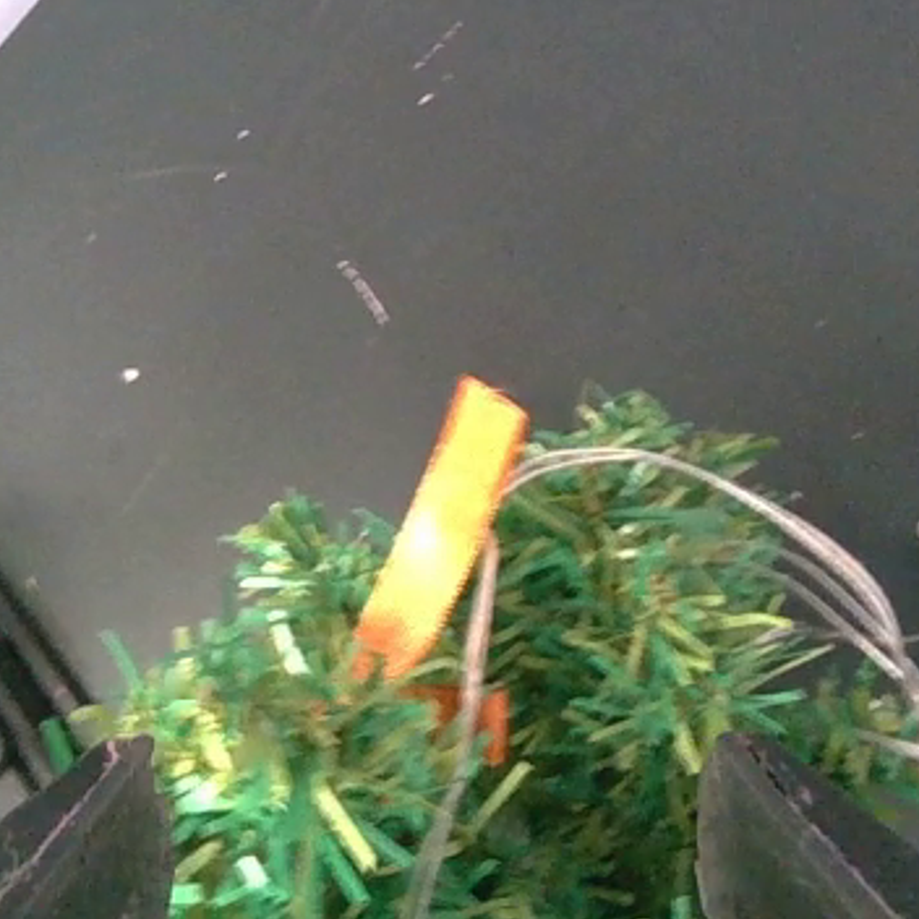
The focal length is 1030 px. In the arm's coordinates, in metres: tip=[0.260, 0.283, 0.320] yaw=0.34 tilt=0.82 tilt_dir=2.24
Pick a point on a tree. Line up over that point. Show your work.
Tree: at (625, 849)
Where the gripper would land: (603, 775)
Gap right in the picture ≈ 0.003 m
Gap up in the picture ≈ -0.012 m
Picture right, in the arm's axes = (cos(yaw), sin(yaw)) = (cos(0.34), sin(0.34)) = (0.943, 0.333)
Picture up, in the arm's axes = (-sin(yaw), cos(yaw)) = (-0.333, 0.943)
Move = gap right · picture right + gap up · picture up = 0.003 · (0.943, 0.333) + (-0.012) · (-0.333, 0.943) = (0.007, -0.010) m
Goal = tip + move = (0.260, 0.283) + (0.007, -0.010) = (0.267, 0.273) m
Distance to move = √(0.007² + (-0.010)²) = 0.012 m
Lined up already (within 0.02 m)? 0.012 < 0.02, so yes
